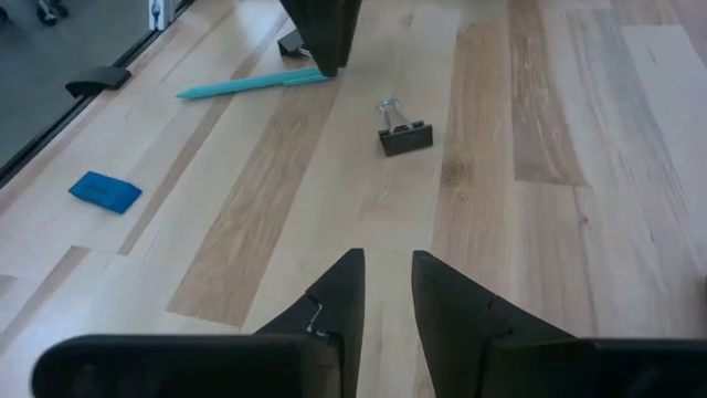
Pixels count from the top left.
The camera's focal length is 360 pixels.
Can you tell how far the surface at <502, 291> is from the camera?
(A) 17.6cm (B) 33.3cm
(A) 17.6cm
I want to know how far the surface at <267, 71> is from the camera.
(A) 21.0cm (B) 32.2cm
(B) 32.2cm
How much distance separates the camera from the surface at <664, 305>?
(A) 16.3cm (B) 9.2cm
(A) 16.3cm
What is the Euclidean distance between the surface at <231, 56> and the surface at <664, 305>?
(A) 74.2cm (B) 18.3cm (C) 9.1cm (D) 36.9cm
(D) 36.9cm
